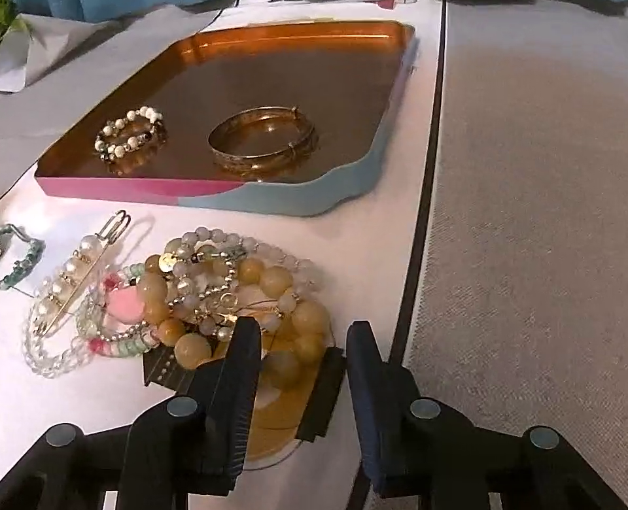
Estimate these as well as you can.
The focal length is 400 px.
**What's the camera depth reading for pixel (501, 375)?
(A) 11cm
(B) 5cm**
(A)

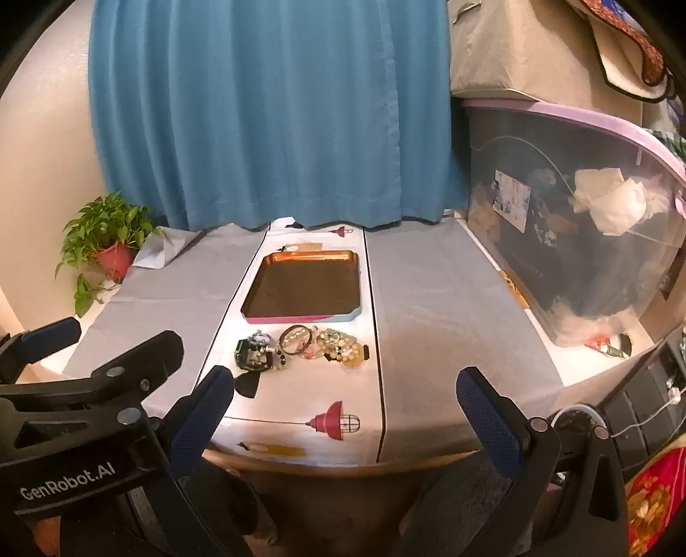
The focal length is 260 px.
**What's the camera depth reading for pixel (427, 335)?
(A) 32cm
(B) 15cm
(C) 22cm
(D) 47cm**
(D)

